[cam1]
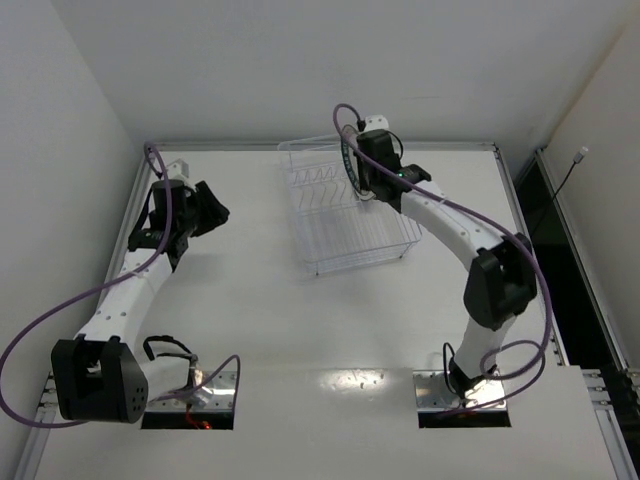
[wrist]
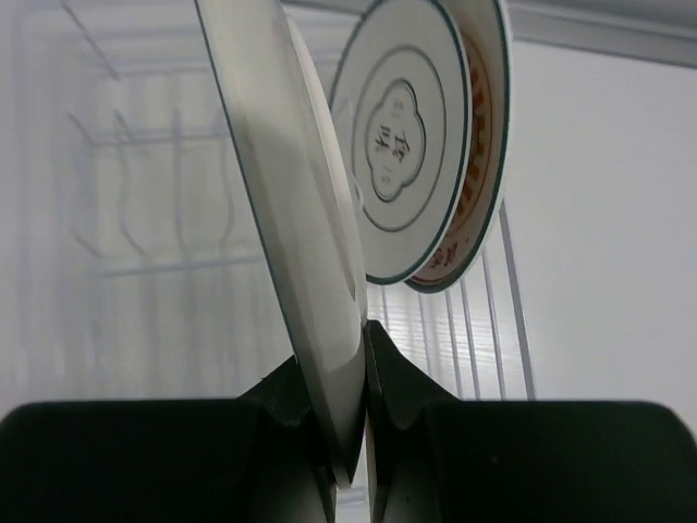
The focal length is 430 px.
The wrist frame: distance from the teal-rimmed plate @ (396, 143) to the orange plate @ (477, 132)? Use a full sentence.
The real-world distance between the teal-rimmed plate @ (396, 143) and the orange plate @ (477, 132) is approximately 0.082 m.

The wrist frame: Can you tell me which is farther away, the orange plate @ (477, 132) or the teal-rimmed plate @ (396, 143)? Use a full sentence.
From the camera's viewpoint, the farther of the orange plate @ (477, 132) and the teal-rimmed plate @ (396, 143) is the teal-rimmed plate.

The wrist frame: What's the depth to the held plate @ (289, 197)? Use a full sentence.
From where the picture was taken, the held plate @ (289, 197) is about 0.072 m away.

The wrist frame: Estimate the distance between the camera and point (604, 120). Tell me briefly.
The camera sees point (604, 120) at a depth of 0.407 m.

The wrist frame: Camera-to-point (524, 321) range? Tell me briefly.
From the lens, point (524, 321) is about 0.370 m away.

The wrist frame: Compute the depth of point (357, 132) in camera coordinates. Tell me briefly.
Looking through the camera, point (357, 132) is about 0.320 m away.

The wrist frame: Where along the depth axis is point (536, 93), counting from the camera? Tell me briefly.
Point (536, 93) appears at a camera distance of 0.405 m.

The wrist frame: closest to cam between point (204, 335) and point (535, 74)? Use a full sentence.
In the comparison between point (204, 335) and point (535, 74), the closer to the camera is point (204, 335).

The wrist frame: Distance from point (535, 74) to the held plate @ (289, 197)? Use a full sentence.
The direct distance between the held plate @ (289, 197) and point (535, 74) works out to 0.419 m.

